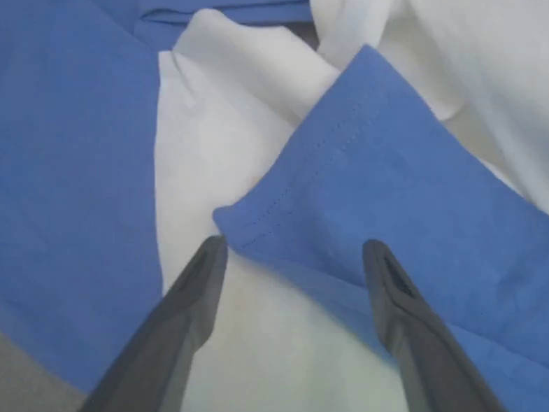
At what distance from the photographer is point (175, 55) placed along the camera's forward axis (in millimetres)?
163

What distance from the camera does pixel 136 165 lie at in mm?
159

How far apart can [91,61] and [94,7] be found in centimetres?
2.5

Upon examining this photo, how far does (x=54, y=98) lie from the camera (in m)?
0.16

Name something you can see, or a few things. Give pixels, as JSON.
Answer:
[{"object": "garment", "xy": [392, 194]}]

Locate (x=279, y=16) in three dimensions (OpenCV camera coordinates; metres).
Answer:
(0.002, -0.089, 0.163)

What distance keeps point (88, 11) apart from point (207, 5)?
5.6 cm

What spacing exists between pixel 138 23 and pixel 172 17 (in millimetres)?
18

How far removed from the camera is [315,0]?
15.6cm

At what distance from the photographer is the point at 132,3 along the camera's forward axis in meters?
0.17

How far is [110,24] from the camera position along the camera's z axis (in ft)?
0.54

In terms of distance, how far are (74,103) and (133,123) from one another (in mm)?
31

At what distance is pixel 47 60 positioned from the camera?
16.3 centimetres

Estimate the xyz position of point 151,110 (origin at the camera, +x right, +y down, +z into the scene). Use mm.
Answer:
(-56, -44, 159)

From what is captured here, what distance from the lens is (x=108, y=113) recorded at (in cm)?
16.2
